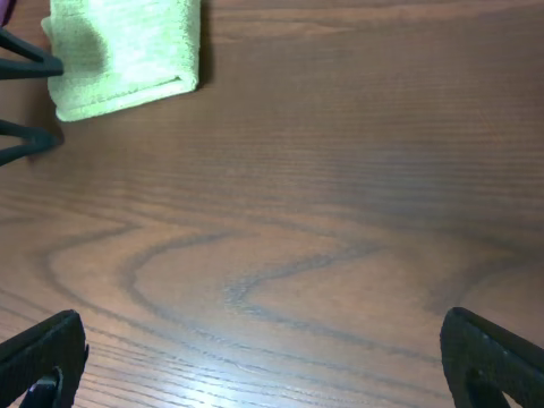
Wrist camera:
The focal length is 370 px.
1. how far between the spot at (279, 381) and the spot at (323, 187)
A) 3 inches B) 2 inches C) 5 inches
C
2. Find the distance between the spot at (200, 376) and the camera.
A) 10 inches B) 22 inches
A
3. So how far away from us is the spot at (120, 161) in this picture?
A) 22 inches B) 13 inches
B
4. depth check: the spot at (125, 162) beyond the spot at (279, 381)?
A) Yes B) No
A
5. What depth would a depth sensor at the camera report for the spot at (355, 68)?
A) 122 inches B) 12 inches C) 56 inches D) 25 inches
B
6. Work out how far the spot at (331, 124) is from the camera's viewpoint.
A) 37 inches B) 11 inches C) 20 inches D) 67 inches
B
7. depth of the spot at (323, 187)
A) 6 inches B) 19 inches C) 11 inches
C
